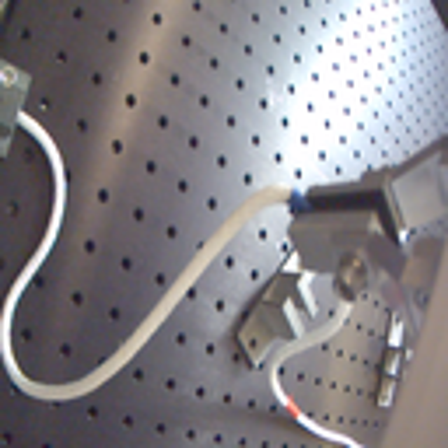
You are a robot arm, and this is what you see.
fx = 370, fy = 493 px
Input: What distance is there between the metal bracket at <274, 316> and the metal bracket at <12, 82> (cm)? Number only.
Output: 21.3
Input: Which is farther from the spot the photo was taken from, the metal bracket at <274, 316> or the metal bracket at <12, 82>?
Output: metal bracket at <274, 316>
